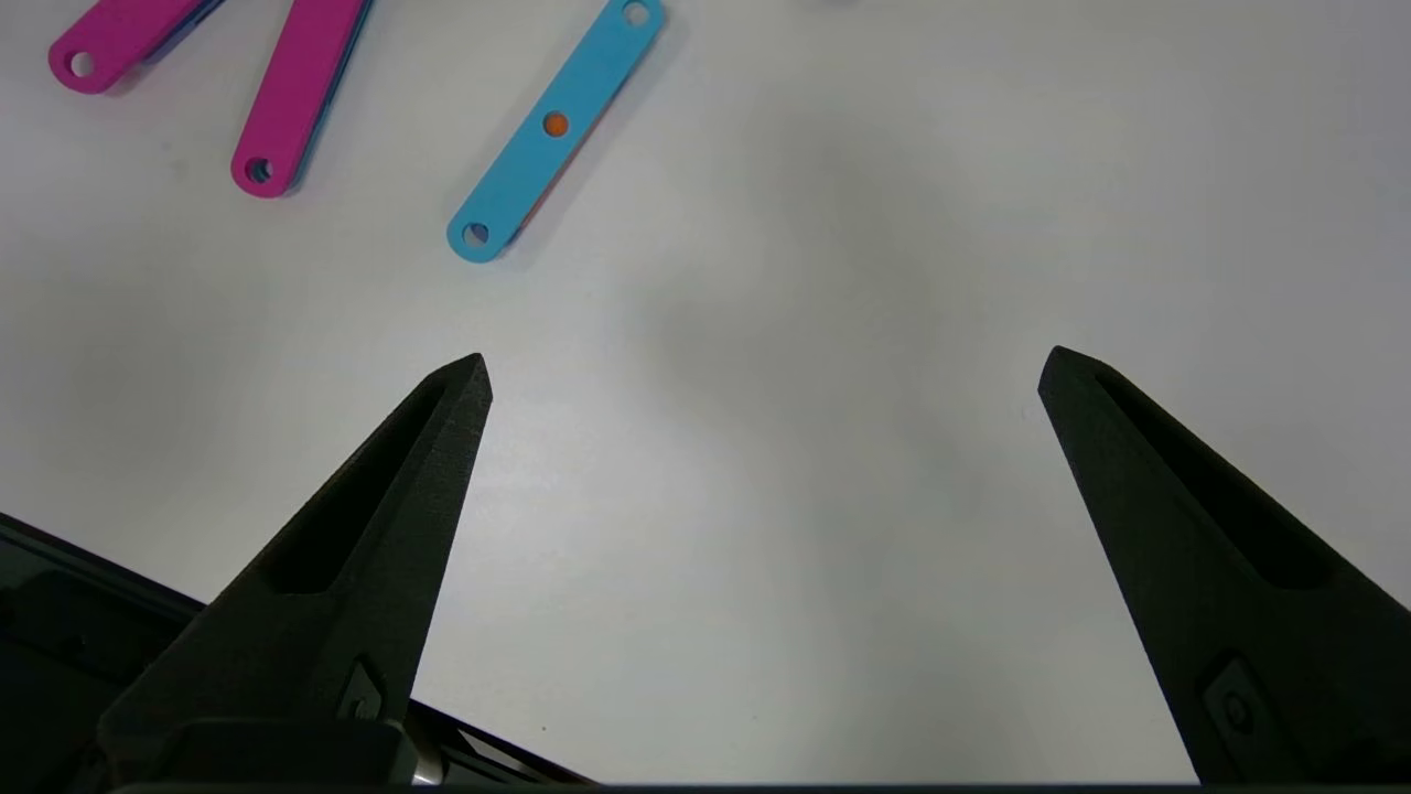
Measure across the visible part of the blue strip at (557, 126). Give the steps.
True size ~ 2.0 cm
Edges: (534, 109), (580, 143)
Size in pixels = sqrt((580 - 534)**2 + (143 - 109)**2) = 57 px
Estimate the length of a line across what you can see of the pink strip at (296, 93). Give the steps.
True size ~ 2.2 cm
Edges: (263, 79), (323, 104)
Size in pixels = sqrt((323 - 263)**2 + (104 - 79)**2) = 65 px
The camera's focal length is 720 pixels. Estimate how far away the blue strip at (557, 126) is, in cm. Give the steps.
Depth = focal length * true size / size in pixels = 720 * 2.0 / 57 = 25.3 cm
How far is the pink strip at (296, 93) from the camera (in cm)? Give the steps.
Depth = focal length * true size / size in pixels = 720 * 2.2 / 65 = 24.4 cm
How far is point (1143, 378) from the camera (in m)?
0.305
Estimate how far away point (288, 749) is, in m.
0.063
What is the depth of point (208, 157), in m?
0.262
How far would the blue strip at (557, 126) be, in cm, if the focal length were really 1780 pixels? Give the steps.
Depth = focal length * true size / size in pixels = 1780 * 2.0 / 57 = 62.5 cm
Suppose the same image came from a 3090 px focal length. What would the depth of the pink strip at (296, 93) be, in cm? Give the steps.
Depth = focal length * true size / size in pixels = 3090 * 2.2 / 65 = 104.6 cm
